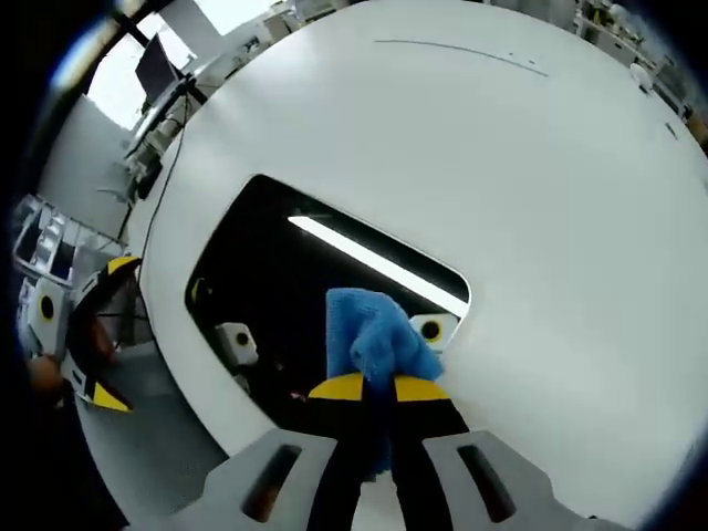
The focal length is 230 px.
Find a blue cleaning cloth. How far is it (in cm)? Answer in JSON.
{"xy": [372, 340], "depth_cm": 10.2}
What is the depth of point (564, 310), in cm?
11.2
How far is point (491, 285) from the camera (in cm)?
13.0
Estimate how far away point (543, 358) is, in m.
0.109
